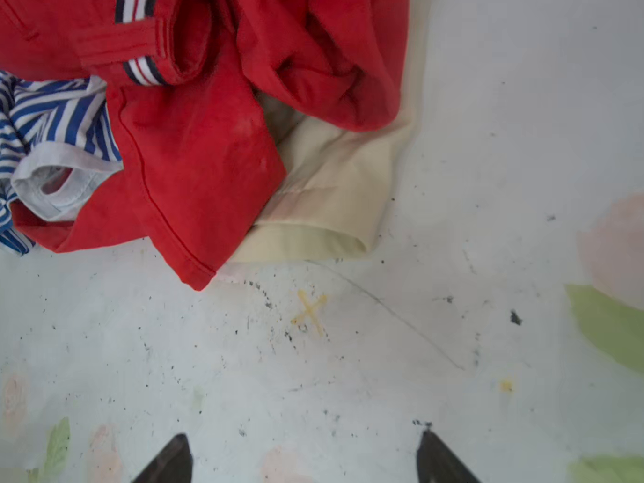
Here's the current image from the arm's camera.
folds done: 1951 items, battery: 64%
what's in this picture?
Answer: A few pieces of fabric or clothing lie piled on a scuffed, pale surface, with two dark gripper tips at the bottom edge.
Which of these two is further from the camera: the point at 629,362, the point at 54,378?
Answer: point at 54,378
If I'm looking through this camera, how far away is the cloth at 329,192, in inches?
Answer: 5.9
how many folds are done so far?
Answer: 1951 items
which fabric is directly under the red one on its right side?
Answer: the cream/beige one
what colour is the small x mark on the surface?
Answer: yellow
